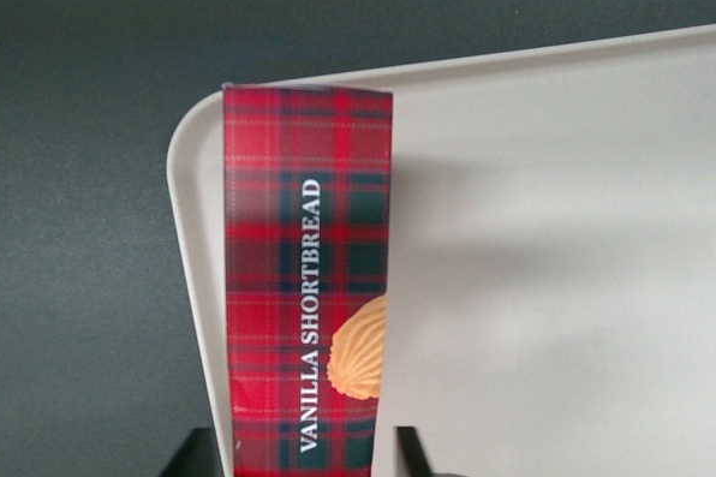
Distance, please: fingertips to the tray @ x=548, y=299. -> 142 millimetres
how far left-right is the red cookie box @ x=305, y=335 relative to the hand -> right 5 millimetres
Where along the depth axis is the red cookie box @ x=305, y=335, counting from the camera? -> 118 millimetres
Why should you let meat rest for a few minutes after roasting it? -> Resting helps the meat hold on to its juices when it is cut.
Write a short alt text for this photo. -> A red tartan box of vanilla shortbread sits over a pale tray on a dark surface, with gripper jaws on either side.
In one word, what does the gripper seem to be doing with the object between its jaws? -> Grasping
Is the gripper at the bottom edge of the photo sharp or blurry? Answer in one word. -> Blurry
